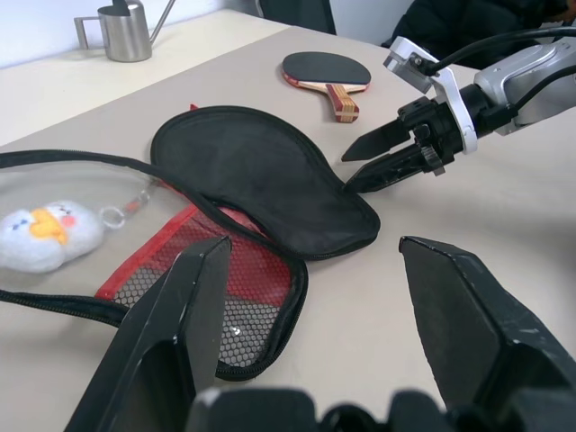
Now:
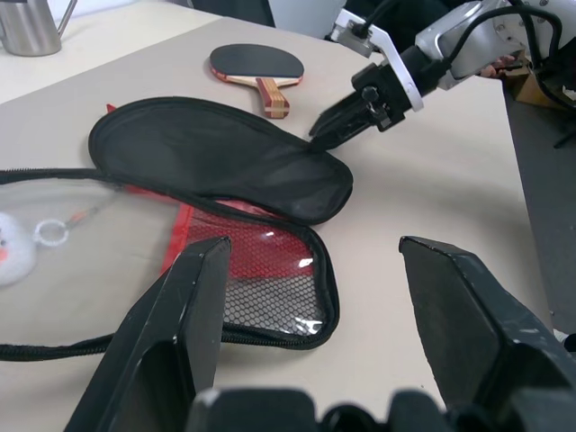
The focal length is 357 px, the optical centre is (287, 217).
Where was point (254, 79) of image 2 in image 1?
[324, 85]
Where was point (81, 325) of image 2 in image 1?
hidden
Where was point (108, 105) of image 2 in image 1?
[191, 105]
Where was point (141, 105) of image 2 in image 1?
[221, 107]
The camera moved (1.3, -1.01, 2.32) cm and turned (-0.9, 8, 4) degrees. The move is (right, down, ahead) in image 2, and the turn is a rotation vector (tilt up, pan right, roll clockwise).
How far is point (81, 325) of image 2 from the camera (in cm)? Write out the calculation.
In image 1: hidden, so can't triangulate
Estimated depth ≈ 22.3 cm
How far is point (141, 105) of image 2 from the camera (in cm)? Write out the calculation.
In image 1: (221, 107)
Lens distortion: small
Corrected for the turn = (221, 107) rotated by (0.9, -8, -4) degrees = (159, 103)
Shift in x = 159 - 141 = 18 px
Pixels from centre = 159 - 287 = -128 px
Depth = (focal length * move right - pixels from centre * move ahead) / shift = (357 * 1.3 - (-128) * 2.32) / 18 = (464.1 - (-296.96)) / 18 = 761.06 / 18 = 42.3 cm
